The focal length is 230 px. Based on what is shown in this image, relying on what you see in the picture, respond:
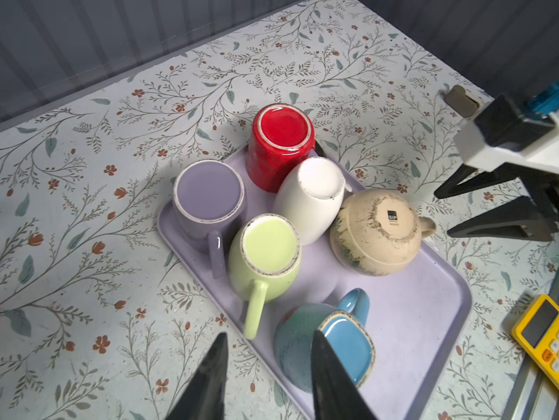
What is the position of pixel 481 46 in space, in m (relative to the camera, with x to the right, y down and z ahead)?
(0.452, -0.344, 0.550)

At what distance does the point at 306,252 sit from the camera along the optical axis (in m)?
0.329

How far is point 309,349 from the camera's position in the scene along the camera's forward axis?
0.629ft

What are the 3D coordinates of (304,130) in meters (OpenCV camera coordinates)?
(0.031, -0.096, 0.305)

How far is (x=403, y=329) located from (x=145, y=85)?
20.94 inches

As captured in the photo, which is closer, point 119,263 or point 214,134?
point 119,263

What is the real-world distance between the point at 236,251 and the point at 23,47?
41.7cm

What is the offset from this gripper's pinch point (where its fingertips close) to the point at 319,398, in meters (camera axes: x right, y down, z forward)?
(0.018, 0.006, -0.017)

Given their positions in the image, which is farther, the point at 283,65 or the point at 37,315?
the point at 283,65

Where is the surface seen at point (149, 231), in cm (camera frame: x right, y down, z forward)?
(-17.4, 2.7, 30.5)

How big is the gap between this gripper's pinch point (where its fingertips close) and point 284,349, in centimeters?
16.2

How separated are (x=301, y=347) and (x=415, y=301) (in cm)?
20.9

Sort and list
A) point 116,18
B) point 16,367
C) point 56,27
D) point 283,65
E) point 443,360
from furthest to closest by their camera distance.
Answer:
point 283,65 > point 116,18 > point 56,27 > point 443,360 > point 16,367

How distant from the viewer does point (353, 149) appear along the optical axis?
0.423 m

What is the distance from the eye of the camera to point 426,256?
0.359 metres

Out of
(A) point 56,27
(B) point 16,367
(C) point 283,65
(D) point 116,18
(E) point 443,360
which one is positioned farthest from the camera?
(C) point 283,65

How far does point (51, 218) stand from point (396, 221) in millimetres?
423

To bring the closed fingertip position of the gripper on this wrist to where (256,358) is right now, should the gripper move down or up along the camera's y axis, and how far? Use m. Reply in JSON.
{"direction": "down", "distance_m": 0.110}

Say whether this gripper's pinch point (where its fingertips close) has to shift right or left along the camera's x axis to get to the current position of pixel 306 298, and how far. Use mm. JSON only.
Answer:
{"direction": "right", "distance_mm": 39}

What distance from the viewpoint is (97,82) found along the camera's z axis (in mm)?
411

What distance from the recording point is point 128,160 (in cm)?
33.9

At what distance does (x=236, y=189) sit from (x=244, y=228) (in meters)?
0.051

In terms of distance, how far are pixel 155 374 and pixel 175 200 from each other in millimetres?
177

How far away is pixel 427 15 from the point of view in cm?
58.8

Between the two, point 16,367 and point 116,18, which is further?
point 116,18

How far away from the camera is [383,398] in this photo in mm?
276

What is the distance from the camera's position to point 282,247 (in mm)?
220
